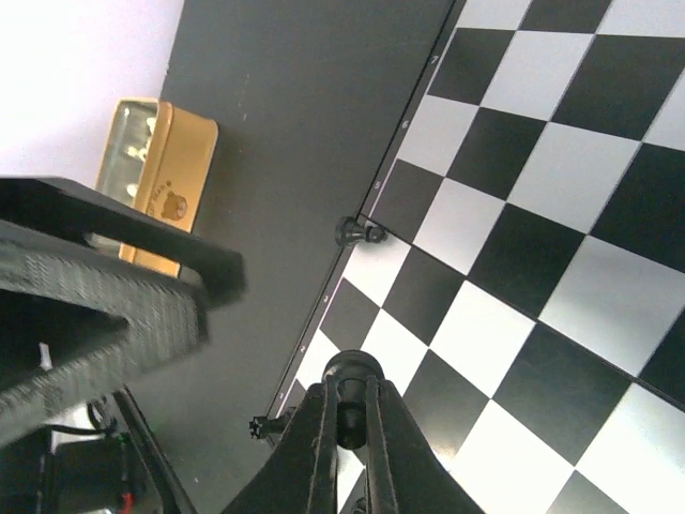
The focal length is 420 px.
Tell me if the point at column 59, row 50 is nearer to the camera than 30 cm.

No

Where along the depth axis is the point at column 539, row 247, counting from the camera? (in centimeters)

It's about 14.4 cm away.

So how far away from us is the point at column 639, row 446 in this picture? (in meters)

It's 0.114 m away.

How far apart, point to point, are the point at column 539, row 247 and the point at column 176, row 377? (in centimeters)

Somewhere around 34.2 cm.

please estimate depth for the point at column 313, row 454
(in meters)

The camera is 0.061 m from the point at column 313, row 454.

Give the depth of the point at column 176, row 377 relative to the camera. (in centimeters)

About 38.2 cm.

